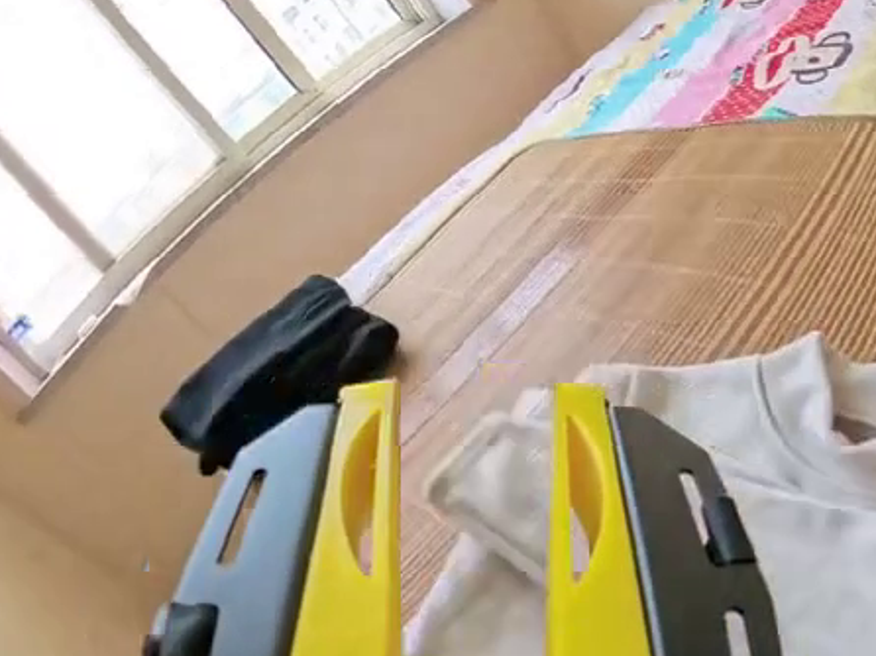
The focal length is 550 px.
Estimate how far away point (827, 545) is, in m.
0.29
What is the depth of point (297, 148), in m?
1.40
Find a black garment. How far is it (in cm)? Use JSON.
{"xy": [317, 340], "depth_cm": 77.2}
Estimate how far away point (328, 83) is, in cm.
157.5
